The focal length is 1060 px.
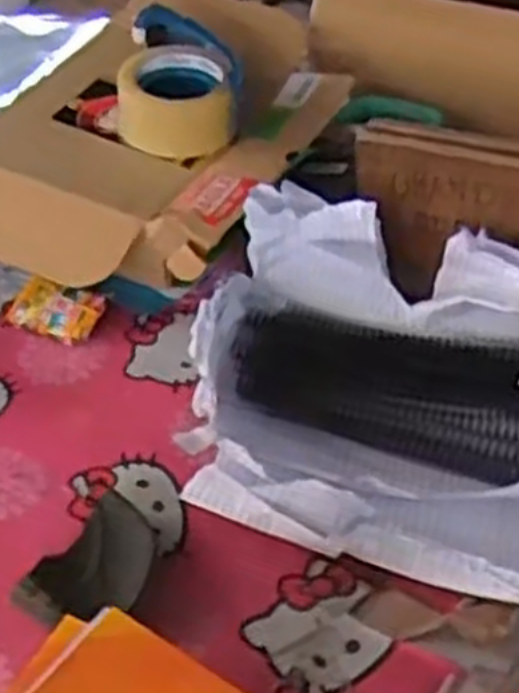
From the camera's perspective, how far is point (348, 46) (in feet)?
3.332

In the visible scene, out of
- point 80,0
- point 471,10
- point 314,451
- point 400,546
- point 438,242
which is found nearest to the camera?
point 400,546

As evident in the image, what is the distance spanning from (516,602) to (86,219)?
1.388ft

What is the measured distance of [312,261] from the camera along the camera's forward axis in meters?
0.765

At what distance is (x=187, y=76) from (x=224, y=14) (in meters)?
0.127

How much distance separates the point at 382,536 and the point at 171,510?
0.458 feet

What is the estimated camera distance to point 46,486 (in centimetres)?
70.5

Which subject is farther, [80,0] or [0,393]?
[80,0]

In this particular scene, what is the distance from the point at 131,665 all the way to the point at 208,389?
0.654 ft

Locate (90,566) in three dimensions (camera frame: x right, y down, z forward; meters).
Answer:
(-0.102, 0.130, 0.640)

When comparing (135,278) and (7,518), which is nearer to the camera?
(7,518)

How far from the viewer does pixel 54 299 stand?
814 mm

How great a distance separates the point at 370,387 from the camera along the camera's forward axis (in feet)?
2.452

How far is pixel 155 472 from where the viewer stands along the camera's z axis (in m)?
0.706

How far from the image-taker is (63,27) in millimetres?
1102

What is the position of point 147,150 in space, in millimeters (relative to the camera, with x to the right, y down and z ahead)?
(-94, -165, 872)

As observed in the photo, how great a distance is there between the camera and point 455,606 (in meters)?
0.611

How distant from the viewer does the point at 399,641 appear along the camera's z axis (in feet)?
1.995

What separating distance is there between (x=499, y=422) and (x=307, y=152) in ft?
1.003

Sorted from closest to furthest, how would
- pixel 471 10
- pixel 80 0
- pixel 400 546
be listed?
pixel 400 546
pixel 471 10
pixel 80 0

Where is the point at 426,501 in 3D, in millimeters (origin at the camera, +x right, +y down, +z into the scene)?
(98, 90, 649)

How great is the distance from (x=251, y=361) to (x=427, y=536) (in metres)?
0.191
